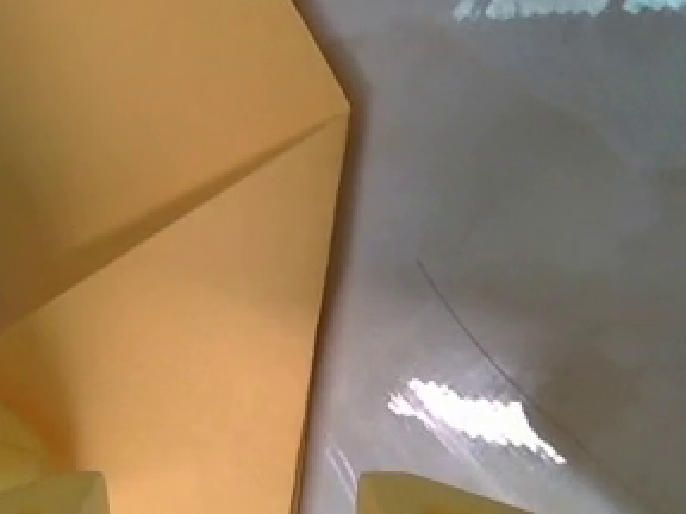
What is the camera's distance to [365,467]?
0.120 metres

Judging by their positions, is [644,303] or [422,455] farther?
[422,455]

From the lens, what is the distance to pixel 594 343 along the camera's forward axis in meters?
0.097

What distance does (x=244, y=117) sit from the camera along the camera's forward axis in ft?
0.377

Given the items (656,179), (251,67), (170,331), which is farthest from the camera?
(170,331)

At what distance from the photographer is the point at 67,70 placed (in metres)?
0.132

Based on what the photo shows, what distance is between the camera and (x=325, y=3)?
0.104 meters

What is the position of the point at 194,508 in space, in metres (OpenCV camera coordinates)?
(-0.022, 0.037, 0.140)

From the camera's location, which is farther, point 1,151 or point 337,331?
point 1,151

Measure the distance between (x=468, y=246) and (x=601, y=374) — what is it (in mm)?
18

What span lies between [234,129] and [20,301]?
62mm

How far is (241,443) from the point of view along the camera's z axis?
5.15 inches

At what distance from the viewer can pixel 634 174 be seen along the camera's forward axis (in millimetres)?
90

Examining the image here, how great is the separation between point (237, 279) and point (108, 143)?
0.029 m

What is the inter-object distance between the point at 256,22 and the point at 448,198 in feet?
0.103

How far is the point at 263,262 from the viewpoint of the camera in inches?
4.71

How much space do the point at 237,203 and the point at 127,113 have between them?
22 millimetres

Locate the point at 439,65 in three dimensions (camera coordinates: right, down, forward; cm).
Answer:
(1.0, -2.0, 9.8)

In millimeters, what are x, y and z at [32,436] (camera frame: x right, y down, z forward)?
(-47, 27, 142)

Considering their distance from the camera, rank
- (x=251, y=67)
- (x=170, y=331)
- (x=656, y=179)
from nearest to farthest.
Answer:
(x=656, y=179)
(x=251, y=67)
(x=170, y=331)

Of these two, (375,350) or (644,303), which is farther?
(375,350)

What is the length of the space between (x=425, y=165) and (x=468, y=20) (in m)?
0.016

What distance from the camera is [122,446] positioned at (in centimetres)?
14.4
